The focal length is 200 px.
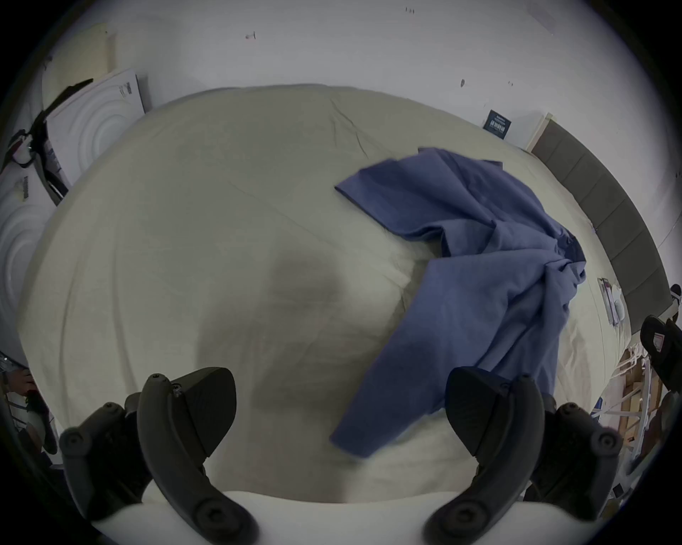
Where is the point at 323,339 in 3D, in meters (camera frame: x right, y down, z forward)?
(-0.011, 0.040, 0.117)

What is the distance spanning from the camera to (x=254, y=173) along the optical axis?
0.18 meters

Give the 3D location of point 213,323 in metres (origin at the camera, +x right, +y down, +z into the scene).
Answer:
(-0.081, 0.032, 0.109)

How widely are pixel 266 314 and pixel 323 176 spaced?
0.15 m

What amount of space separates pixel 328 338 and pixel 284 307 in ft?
0.11

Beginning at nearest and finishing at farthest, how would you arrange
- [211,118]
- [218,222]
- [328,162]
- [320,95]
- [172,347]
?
1. [172,347]
2. [218,222]
3. [328,162]
4. [211,118]
5. [320,95]

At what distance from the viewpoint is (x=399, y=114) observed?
0.38m

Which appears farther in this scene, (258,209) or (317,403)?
(258,209)

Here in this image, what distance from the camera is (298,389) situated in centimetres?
10.3

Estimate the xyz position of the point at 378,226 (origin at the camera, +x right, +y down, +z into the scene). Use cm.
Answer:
(3.1, -3.9, 16.4)

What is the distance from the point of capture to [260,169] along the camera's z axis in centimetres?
18.8

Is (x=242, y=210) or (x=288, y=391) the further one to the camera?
(x=242, y=210)

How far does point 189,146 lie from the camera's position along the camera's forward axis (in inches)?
8.44

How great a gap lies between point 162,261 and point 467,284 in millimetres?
241

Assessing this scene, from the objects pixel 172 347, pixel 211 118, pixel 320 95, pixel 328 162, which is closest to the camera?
pixel 172 347

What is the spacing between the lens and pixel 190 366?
93mm

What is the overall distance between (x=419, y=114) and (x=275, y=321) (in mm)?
647

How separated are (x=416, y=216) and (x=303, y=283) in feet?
0.39

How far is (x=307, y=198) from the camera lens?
171 millimetres

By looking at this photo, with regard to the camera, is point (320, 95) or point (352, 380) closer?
point (352, 380)

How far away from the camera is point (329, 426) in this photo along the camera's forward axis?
0.10 meters

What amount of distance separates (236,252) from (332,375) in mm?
107

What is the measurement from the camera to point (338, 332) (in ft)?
0.39
